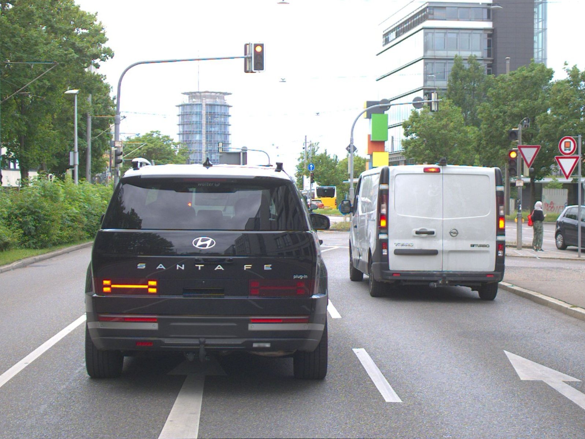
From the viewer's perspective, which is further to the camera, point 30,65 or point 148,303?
point 30,65

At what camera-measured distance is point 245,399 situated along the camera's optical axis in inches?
361

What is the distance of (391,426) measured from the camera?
817cm

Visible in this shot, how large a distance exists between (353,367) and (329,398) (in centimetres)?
190

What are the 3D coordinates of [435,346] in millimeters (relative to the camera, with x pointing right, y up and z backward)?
(1416, -1253, -12429)

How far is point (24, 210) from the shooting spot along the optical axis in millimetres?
30757

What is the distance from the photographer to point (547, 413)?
8.75 m

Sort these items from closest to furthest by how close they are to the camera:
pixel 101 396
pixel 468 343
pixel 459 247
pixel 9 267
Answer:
pixel 101 396 → pixel 468 343 → pixel 459 247 → pixel 9 267

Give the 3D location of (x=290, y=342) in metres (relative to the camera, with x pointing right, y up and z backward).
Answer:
(-0.01, -0.86, -8.83)

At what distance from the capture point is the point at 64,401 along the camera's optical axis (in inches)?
357

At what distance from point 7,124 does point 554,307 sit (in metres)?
40.8

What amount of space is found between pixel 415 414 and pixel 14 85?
50.3m

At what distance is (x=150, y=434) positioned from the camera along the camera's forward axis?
311 inches

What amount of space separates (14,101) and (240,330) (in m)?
51.1

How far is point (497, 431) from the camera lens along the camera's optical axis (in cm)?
808

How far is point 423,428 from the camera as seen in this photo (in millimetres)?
8084

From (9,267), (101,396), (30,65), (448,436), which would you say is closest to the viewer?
(448,436)

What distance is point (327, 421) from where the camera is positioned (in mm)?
8348

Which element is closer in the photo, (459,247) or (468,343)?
(468,343)

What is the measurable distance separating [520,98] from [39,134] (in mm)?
31702

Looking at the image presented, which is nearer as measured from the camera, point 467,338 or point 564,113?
point 467,338

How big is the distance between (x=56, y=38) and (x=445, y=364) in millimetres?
52186

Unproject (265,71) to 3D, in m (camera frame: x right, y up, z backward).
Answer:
(-0.89, 4.86, -41.30)
